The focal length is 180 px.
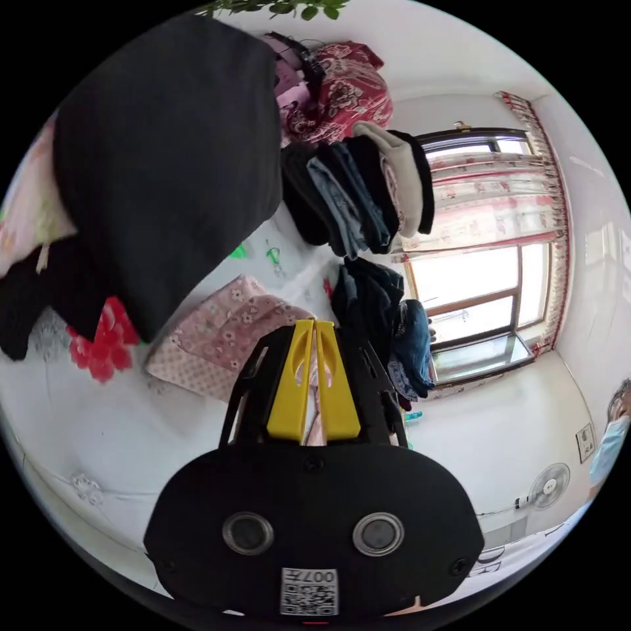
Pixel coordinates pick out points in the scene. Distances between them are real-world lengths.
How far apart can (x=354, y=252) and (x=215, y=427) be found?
537 millimetres

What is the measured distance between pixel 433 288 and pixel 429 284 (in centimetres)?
7.5

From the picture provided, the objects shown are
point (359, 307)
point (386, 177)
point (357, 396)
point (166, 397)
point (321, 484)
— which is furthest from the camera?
point (359, 307)

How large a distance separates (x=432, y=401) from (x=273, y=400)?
243.8 cm

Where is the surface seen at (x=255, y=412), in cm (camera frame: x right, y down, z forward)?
(-2.4, 3.6, 6.5)

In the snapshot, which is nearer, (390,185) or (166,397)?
(166,397)

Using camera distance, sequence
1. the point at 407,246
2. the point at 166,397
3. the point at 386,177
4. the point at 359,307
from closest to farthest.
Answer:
1. the point at 166,397
2. the point at 386,177
3. the point at 359,307
4. the point at 407,246

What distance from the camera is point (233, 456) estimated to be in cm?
4.6

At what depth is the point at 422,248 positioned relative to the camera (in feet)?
4.884

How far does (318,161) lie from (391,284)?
49.8cm

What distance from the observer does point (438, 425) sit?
1.609 meters

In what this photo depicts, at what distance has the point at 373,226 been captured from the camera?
483mm

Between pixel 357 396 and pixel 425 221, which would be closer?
pixel 357 396

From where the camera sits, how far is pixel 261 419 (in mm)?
63

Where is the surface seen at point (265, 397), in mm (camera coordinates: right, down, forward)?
(-22, 32, 71)

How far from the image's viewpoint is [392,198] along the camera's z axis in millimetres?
445

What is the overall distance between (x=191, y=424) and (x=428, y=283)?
2247 millimetres

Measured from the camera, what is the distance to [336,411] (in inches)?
2.68

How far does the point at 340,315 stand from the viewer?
64.2 cm

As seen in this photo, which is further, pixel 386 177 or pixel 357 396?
pixel 386 177

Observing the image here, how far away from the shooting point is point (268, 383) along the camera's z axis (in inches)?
3.03

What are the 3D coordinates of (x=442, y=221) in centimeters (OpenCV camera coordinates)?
(111.2, -88.4, 130.7)

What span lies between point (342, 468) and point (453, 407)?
2.416 metres
